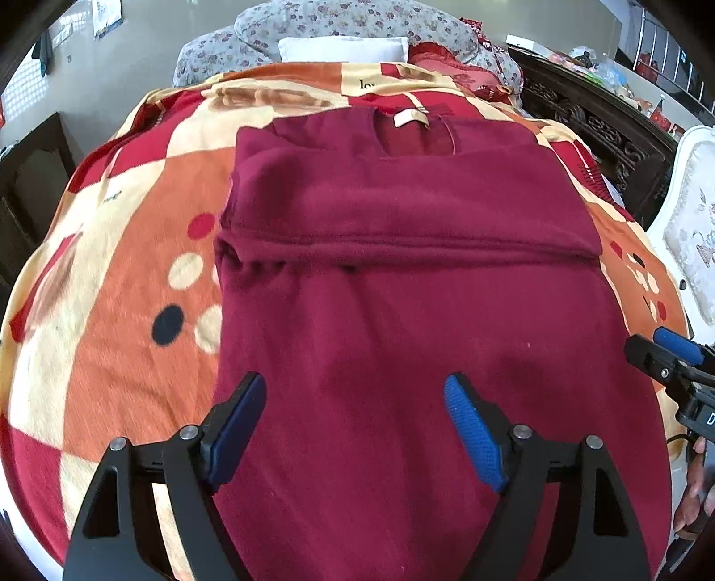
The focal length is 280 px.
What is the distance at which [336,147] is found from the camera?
0.252m

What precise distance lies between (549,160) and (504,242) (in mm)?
152

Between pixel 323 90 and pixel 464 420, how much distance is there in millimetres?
554

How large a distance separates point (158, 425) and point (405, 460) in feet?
0.482

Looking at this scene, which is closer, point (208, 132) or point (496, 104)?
point (208, 132)

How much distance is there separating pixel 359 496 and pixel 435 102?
1.784 feet

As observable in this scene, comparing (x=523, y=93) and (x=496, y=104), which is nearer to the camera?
(x=496, y=104)

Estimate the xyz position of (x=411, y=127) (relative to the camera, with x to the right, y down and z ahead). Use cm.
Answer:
(6.2, -19.3, 25.7)

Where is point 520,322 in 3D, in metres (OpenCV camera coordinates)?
(0.117, 0.016, 0.169)

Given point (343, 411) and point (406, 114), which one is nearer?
point (343, 411)

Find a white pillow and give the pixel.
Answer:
(344, 48)

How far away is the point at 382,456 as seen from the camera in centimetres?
12.0

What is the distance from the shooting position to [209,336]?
16.2cm

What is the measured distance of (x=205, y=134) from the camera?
25.5cm

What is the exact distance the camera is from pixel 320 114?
253 mm

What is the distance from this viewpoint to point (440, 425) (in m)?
0.133

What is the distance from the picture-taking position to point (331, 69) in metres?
0.416

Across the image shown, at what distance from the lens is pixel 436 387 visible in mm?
146
